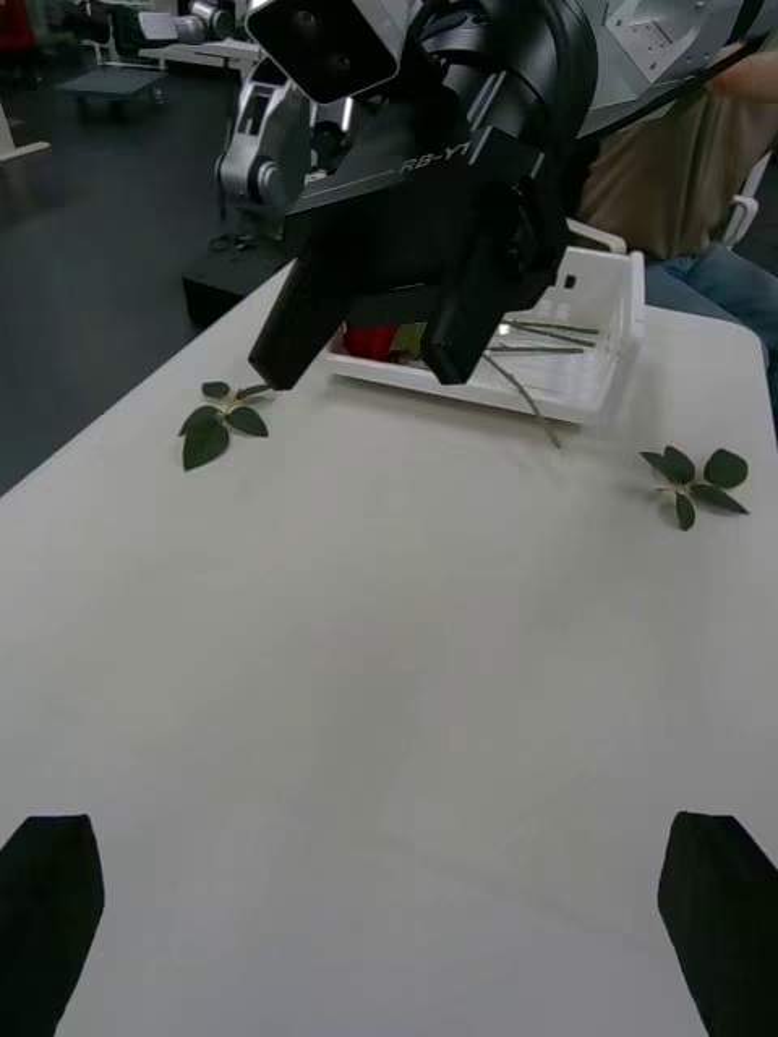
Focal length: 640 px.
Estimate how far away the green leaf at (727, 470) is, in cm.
64.0
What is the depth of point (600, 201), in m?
1.278
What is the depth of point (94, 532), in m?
0.579
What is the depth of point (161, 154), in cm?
418.9
